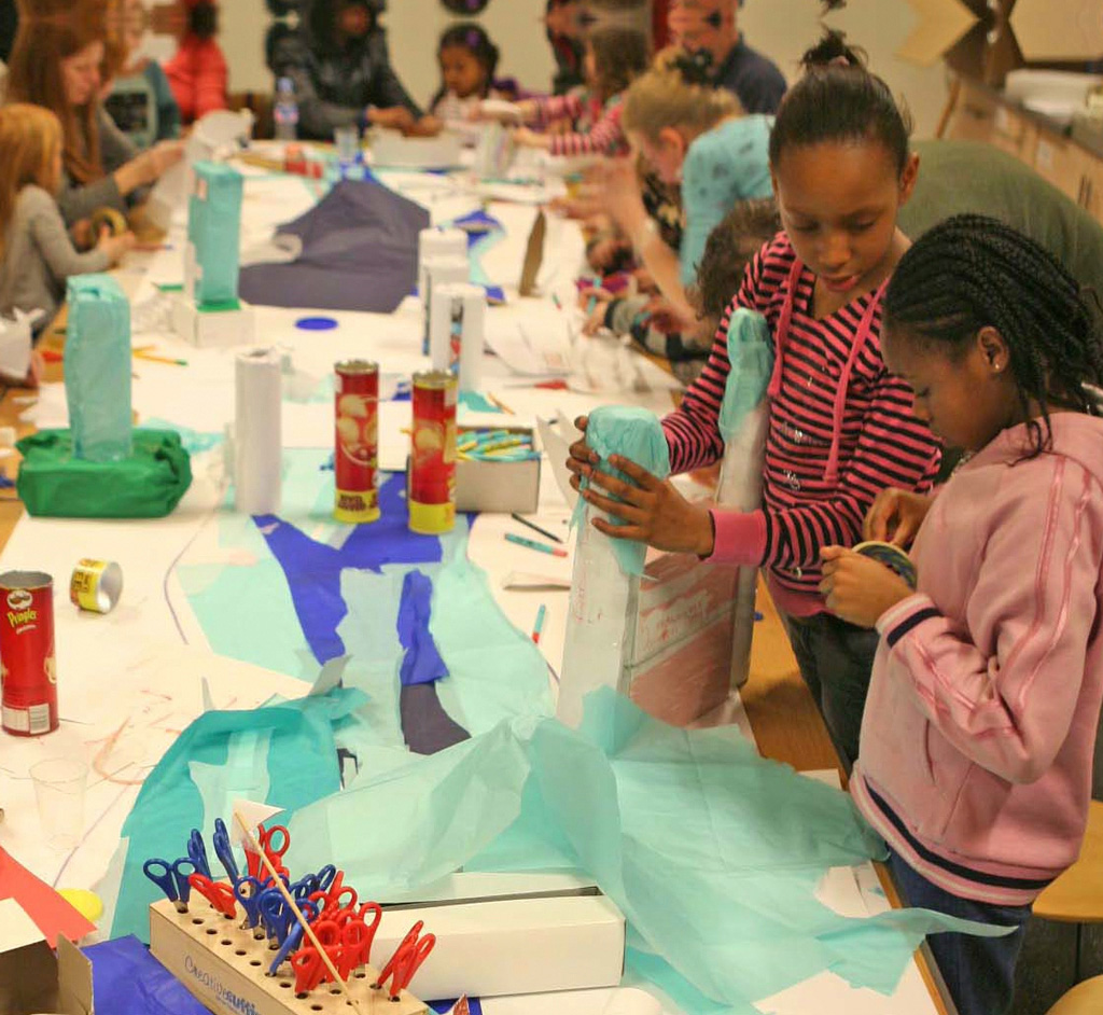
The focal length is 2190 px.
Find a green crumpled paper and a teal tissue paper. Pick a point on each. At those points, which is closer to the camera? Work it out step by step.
Green crumpled paper: at (632, 447), depth ≈ 265.3 cm
Teal tissue paper: at (98, 367), depth ≈ 324.8 cm
Compare the depths: 265.3 < 324.8
Closer to the camera: green crumpled paper
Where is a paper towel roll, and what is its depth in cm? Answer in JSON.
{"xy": [259, 432], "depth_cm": 330.2}
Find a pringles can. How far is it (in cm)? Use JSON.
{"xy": [358, 442], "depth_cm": 330.4}
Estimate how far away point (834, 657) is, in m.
2.863
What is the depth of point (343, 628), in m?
2.992
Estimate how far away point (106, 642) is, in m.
2.913
